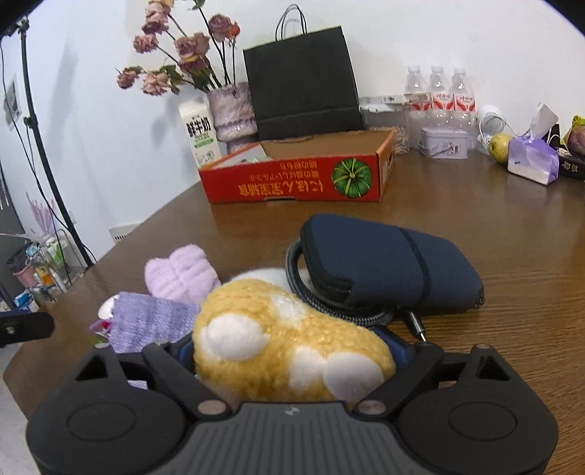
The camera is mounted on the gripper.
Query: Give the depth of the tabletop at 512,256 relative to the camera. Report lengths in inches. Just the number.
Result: 8
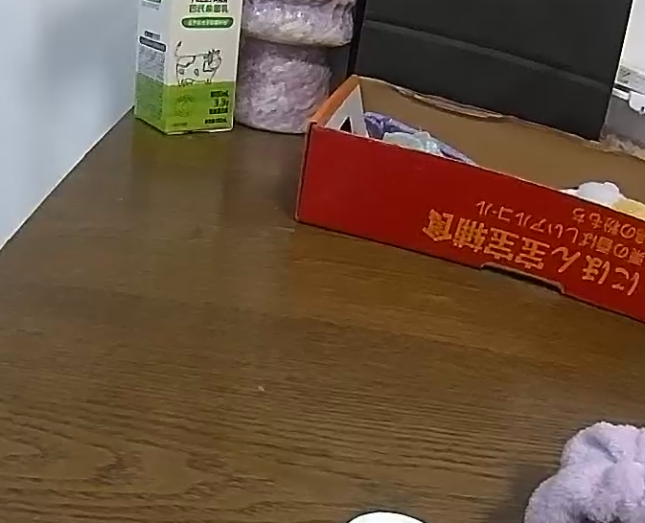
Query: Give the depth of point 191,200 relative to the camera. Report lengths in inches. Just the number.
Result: 20
